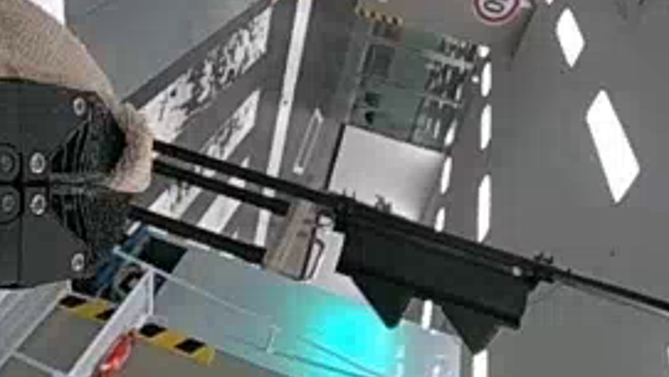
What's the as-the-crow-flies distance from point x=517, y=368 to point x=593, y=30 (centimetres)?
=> 332.8 centimetres
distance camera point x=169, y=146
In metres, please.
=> 2.072 metres
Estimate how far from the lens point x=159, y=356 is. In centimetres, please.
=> 222.4 centimetres
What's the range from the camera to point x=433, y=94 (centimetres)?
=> 1060.9 centimetres
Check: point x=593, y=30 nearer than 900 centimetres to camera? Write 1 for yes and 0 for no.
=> 1
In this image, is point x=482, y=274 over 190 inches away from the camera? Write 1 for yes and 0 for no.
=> 0
